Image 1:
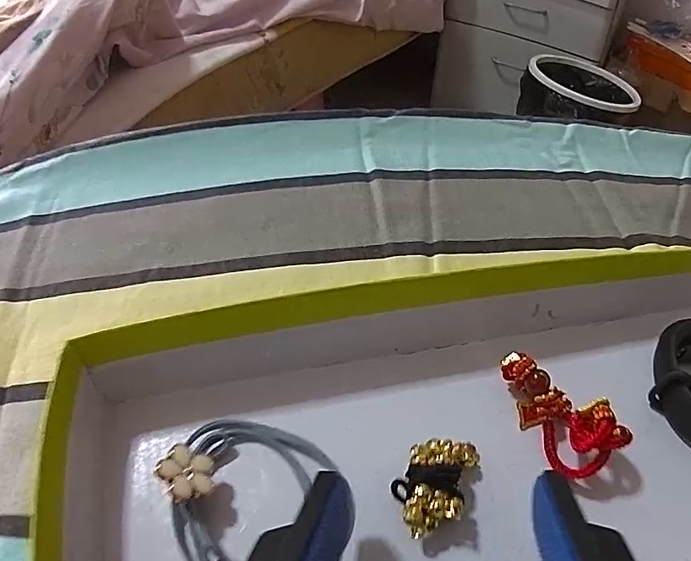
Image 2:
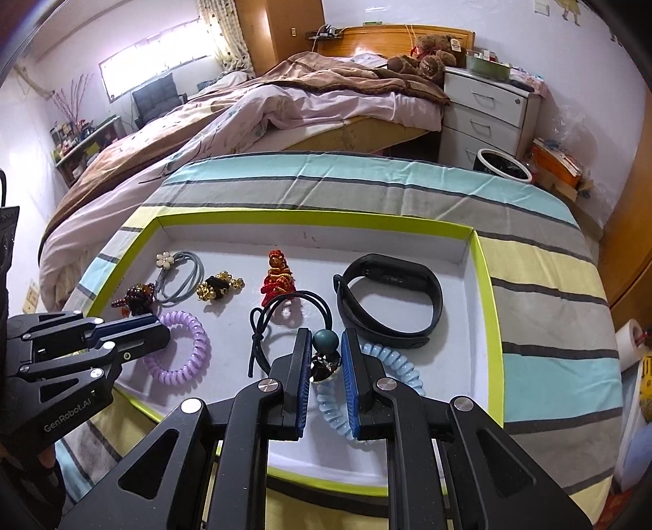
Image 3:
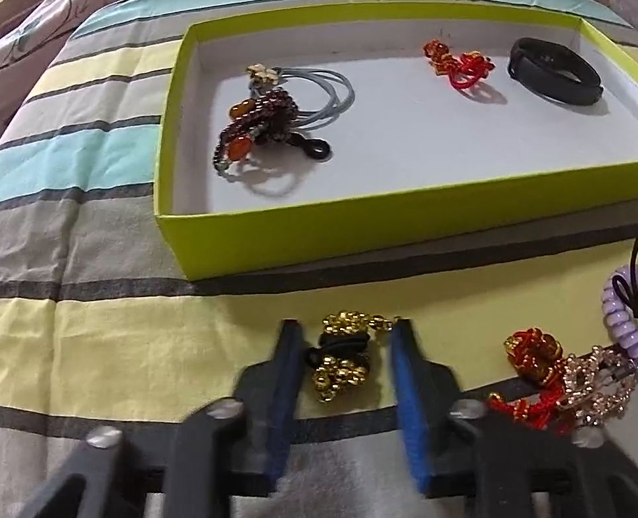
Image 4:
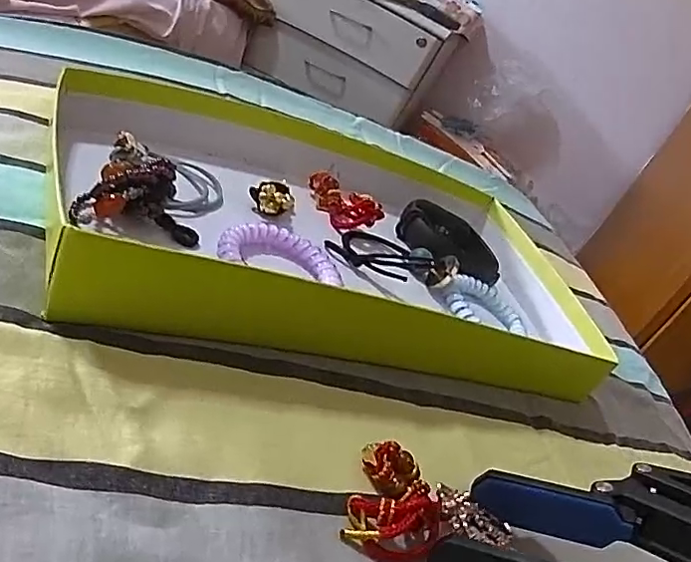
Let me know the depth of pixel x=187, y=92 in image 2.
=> 1819 mm
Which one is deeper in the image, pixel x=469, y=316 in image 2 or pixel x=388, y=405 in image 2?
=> pixel x=469, y=316 in image 2
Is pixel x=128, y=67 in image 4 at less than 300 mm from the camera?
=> no
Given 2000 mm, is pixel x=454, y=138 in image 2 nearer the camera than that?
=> yes
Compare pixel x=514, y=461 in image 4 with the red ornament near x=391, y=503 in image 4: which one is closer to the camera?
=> the red ornament near x=391, y=503 in image 4
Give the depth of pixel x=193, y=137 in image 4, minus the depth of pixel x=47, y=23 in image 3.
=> -89 mm
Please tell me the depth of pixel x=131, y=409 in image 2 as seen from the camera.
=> 119 mm
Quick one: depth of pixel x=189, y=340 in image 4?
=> 196 mm
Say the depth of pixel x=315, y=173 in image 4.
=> 327 mm
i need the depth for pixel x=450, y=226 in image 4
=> 372 mm
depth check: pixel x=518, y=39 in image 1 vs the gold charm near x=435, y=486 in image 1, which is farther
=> pixel x=518, y=39 in image 1
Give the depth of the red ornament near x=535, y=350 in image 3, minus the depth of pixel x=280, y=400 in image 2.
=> 43 mm
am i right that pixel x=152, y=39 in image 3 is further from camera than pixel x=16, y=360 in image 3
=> yes
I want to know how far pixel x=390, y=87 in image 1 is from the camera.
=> 1355 mm
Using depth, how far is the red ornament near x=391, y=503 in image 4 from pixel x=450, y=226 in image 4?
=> 230 mm
